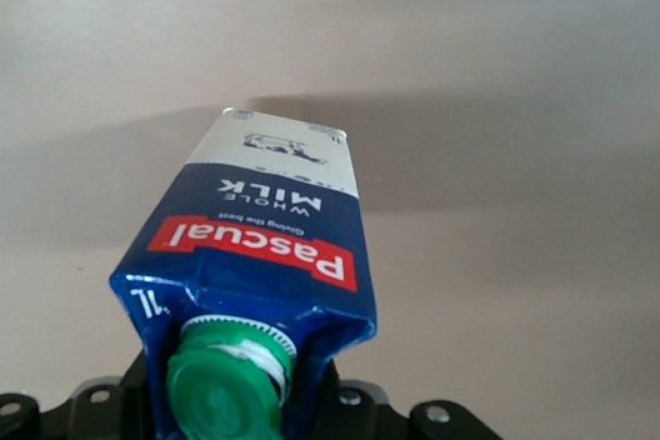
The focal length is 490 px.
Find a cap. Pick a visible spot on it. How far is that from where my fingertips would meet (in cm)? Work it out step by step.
Where the fingertips would meet: at (238, 373), depth ≈ 16.4 cm
Cap: at (230, 373), depth ≈ 11.2 cm
Ahead = object depth − fingertip depth = 11.2 − 16.4 = -5.2 cm
Right of the fingertips ≈ 0.1 cm
Down from the fingertips ≈ -2.0 cm
Total distance = √(ahead² + right² + down²) = √((-5.2)² + 0.1² + (-2.0)²) = 5.6 cm
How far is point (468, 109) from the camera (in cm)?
31.9
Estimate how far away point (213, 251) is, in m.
0.13
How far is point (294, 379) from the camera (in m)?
0.13
